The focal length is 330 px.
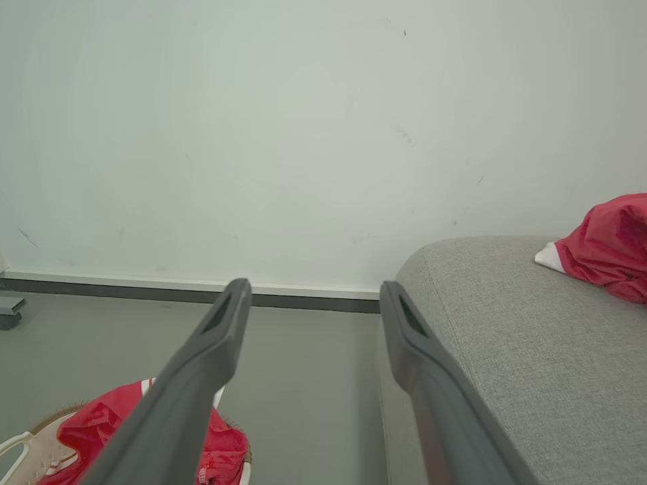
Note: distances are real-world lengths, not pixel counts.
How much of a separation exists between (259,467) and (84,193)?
0.69m

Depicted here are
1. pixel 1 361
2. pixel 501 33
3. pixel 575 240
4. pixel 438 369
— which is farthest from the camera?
pixel 1 361

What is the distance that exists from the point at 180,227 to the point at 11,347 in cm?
47.8

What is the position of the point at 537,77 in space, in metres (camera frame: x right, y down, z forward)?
(0.369, -0.285, 0.579)

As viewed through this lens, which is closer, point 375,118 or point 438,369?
point 438,369

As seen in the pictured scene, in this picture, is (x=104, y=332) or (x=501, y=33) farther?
(x=104, y=332)

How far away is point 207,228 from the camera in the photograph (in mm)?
760

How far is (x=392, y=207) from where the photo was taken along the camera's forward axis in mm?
706

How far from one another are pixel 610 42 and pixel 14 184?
122.8 centimetres

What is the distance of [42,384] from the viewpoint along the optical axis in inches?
24.24

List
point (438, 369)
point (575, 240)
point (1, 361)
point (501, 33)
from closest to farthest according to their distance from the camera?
point (438, 369) < point (575, 240) < point (501, 33) < point (1, 361)

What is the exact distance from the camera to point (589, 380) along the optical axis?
233 millimetres

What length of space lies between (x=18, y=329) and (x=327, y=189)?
82.4cm

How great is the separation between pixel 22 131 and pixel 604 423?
3.362 ft

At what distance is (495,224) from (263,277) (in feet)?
1.79

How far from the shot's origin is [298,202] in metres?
0.72

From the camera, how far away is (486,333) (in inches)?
11.75

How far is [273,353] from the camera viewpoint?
2.350 ft

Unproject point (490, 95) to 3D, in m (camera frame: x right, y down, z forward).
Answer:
(0.295, -0.260, 0.598)

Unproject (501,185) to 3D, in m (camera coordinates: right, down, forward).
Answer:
(0.355, -0.114, 0.668)

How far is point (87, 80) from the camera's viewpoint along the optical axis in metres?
0.63

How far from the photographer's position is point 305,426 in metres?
0.56

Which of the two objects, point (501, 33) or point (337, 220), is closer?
point (501, 33)
